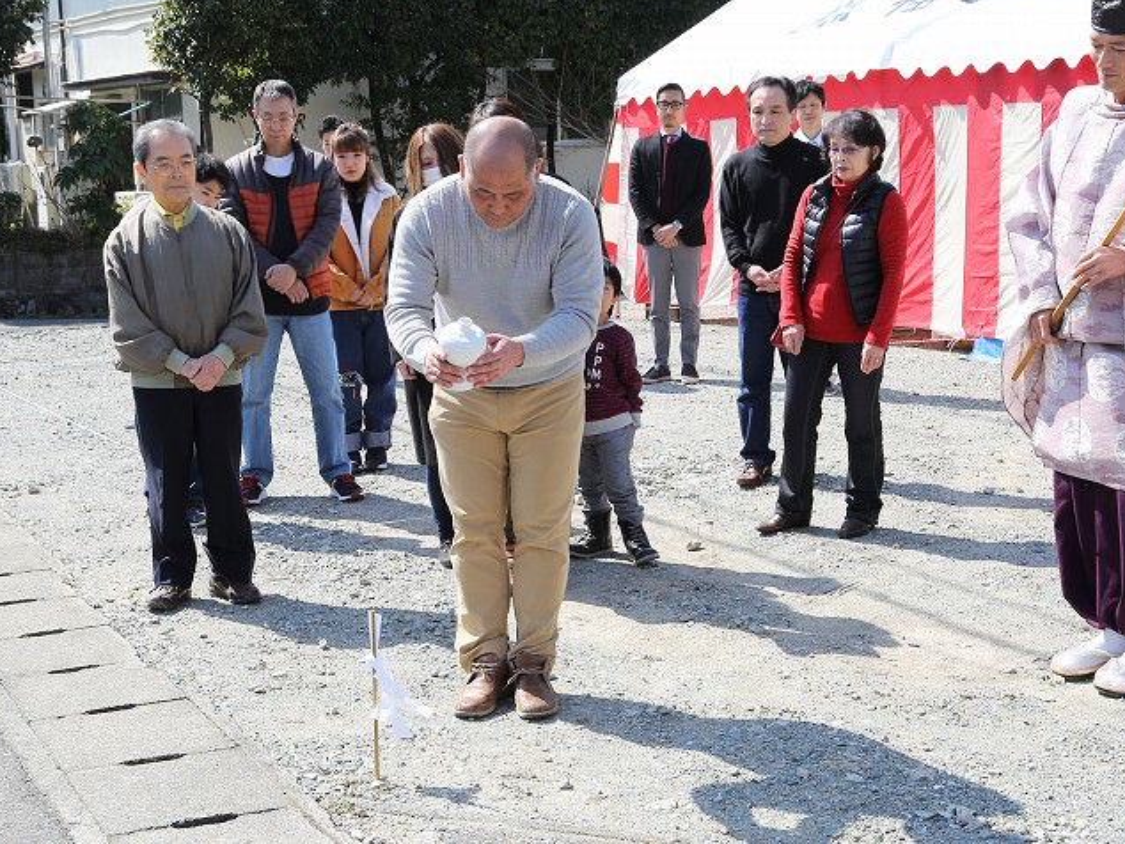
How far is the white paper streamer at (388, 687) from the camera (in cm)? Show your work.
Edge pixels: (379, 612), (388, 731)
Real size ≈ 30.9 cm
Size in pixels = √((388 - 379)² + (731 - 612)²) = 119 px
Focal length ≈ 1510 px
Depth = focal length · real size / size in pixels = 1510 · 30.9 / 119 = 392.1 cm
